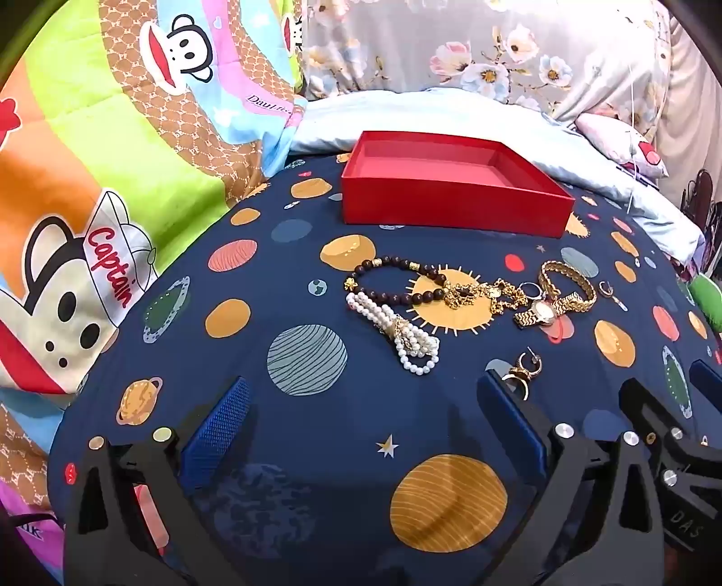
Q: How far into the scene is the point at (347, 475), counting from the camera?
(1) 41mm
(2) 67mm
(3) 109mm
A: 3
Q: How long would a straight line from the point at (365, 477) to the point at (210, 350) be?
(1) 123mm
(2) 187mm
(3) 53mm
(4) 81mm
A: 1
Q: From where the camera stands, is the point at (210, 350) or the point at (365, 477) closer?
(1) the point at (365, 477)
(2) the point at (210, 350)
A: 1
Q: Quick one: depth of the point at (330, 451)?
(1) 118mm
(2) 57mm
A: 1
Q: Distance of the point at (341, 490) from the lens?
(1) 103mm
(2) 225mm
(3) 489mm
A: 1
